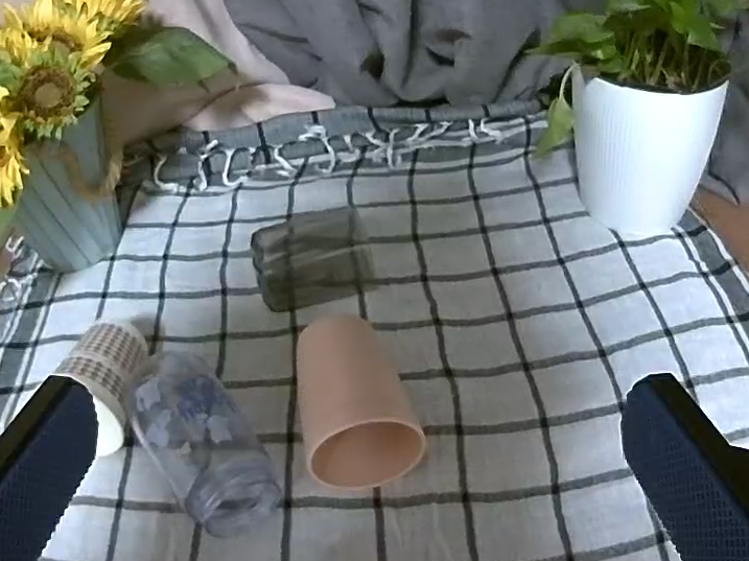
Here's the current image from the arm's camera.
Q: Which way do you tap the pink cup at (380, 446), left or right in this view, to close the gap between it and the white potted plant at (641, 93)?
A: right
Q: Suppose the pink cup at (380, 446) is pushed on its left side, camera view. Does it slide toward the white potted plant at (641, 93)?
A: yes
